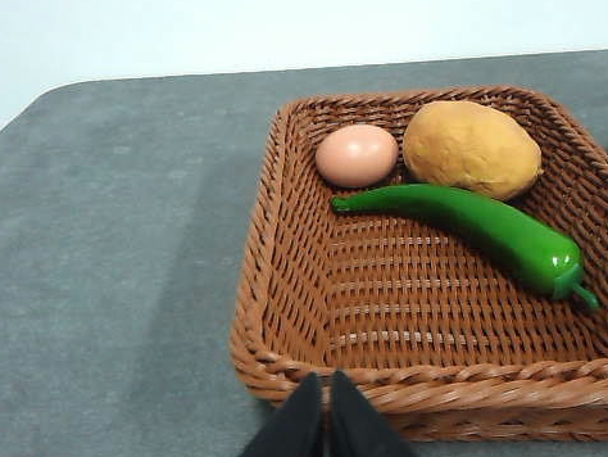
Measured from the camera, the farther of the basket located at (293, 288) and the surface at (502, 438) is the basket located at (293, 288).
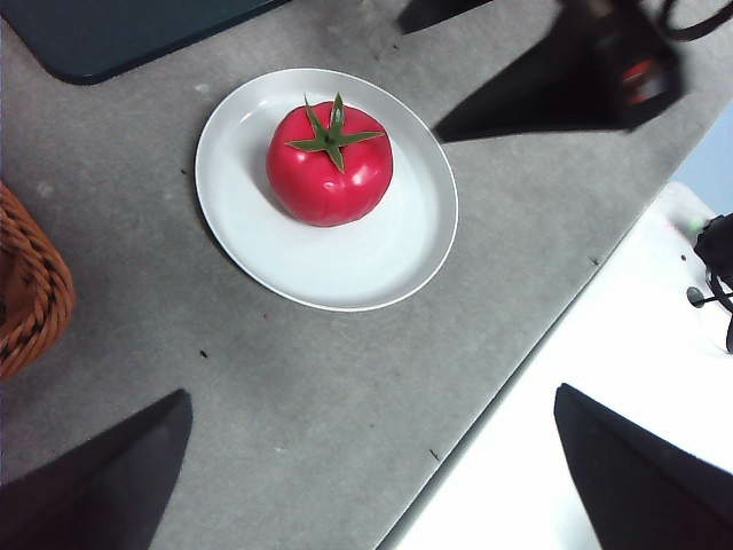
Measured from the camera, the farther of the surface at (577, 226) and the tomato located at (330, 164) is the surface at (577, 226).
